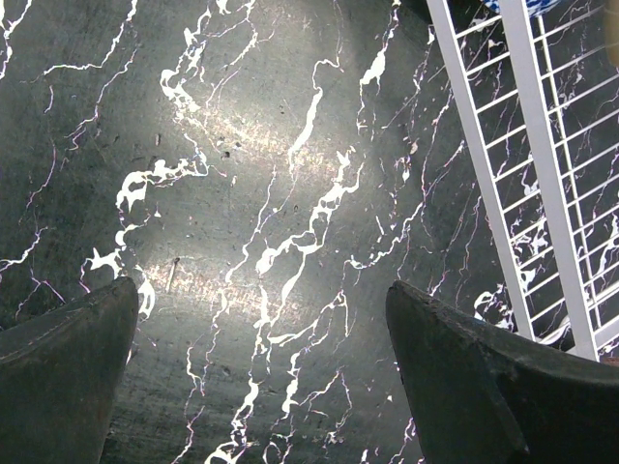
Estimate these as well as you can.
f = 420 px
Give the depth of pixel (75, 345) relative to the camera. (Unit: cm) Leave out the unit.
9.5
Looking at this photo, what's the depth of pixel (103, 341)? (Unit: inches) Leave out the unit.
4.4
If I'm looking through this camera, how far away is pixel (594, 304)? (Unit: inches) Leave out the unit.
17.6
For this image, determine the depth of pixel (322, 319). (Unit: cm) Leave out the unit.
33.7
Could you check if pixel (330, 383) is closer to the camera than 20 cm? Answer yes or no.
no
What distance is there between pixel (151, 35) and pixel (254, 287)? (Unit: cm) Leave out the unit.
18.2
